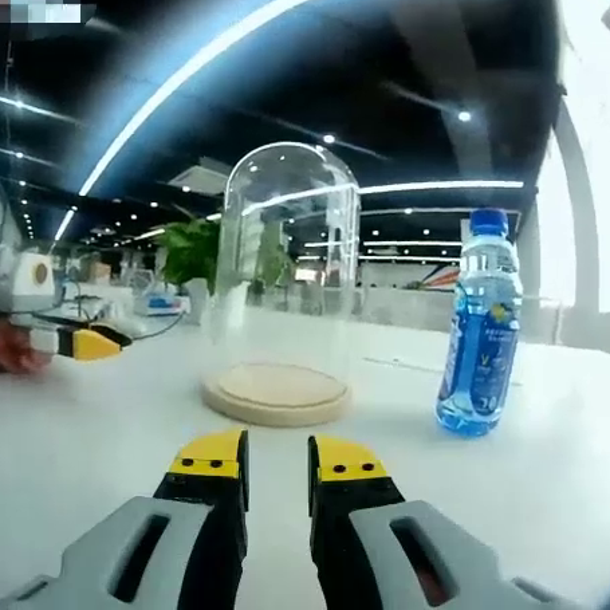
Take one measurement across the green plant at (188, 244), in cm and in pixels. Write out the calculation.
True size: about 15.9 cm
Opposite edges: (185, 282), (191, 219)
Apparent size = sqrt((191 - 185)^2 + (282 - 219)^2) = 63 px
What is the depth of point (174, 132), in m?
2.97
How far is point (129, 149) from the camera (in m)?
3.23
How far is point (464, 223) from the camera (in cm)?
415.3
